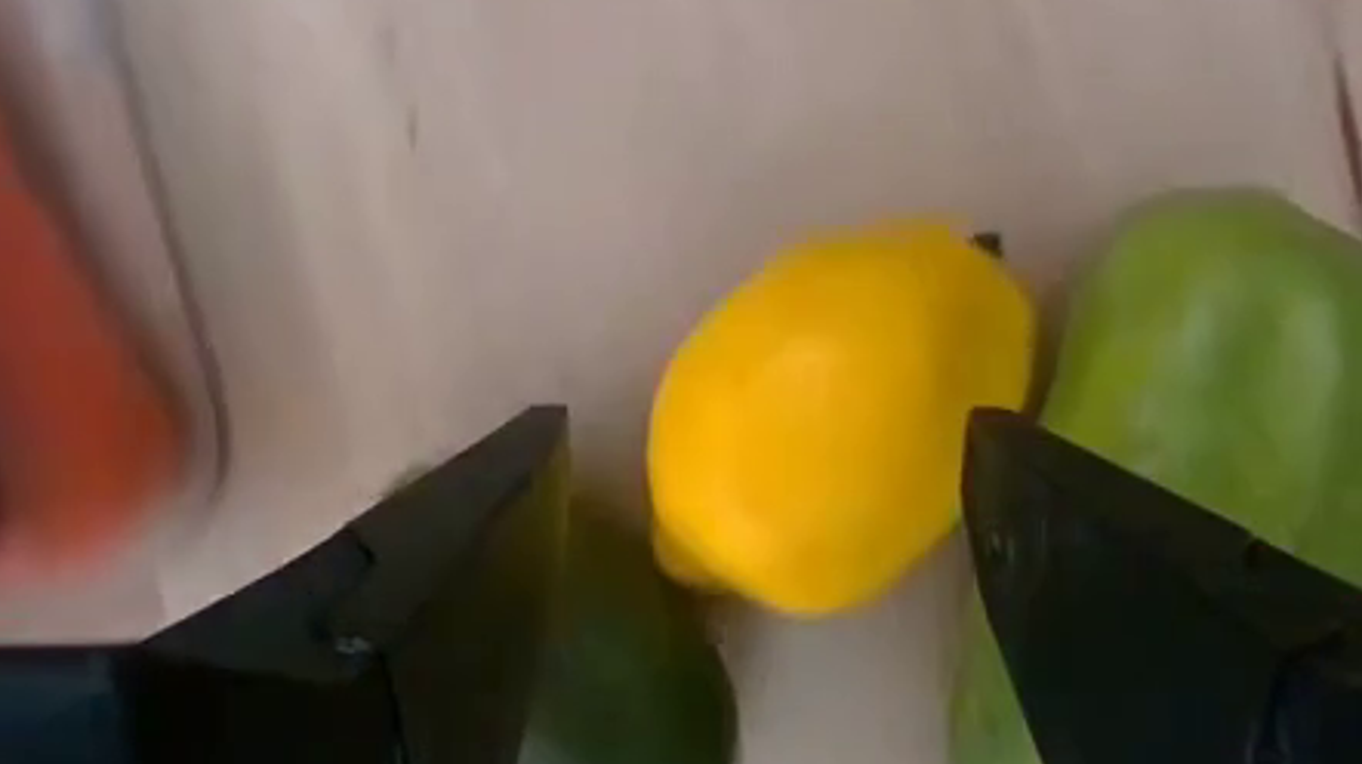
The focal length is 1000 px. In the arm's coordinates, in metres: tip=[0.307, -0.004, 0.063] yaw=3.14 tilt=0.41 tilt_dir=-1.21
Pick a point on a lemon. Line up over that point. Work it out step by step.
Lemon: pixel (824, 383)
Where the gripper would land: (792, 417)
Error right in the picture ≈ 0.004 m
Error up in the picture ≈ 0.004 m
Picture right, in the arm's axes = (cos(yaw), sin(yaw)) = (cos(3.14), sin(3.14)) = (-1.000, 0.002)
Picture up, in the arm's axes = (-sin(yaw), cos(yaw)) = (-0.002, -1.000)
Move = error right × picture right + error up × picture up = 0.004 × (-1.000, 0.002) + 0.004 × (-0.002, -1.000) = (-0.004, -0.004) m
New position = tip + move = (0.307, -0.004) + (-0.004, -0.004) = (0.303, -0.008) m
Distance to move = √((-0.004)² + (-0.004)²) = 0.006 m
Lined up already (within 0.02 m)? 0.006 < 0.02, so yes
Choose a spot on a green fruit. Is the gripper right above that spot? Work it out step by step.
Green fruit: pixel (633, 725)
Where the gripper would land: (792, 417)
Error right in the picture ≈ -0.023 m
Error up in the picture ≈ -0.043 m
Picture right, in the arm's axes = (cos(yaw), sin(yaw)) = (cos(3.14), sin(3.14)) = (-1.000, 0.002)
Picture up, in the arm's axes = (-sin(yaw), cos(yaw)) = (-0.002, -1.000)
Move = error right × picture right + error up × picture up = -0.023 × (-1.000, 0.002) + (-0.043) × (-0.002, -1.000) = (0.023, 0.043) m
New position = tip + move = (0.307, -0.004) + (0.023, 0.043) = (0.330, 0.039) m
Distance to move = √(0.023² + 0.043²) = 0.049 m
Lined up (within 0.02 m)? 0.049 ≥ 0.02, so no
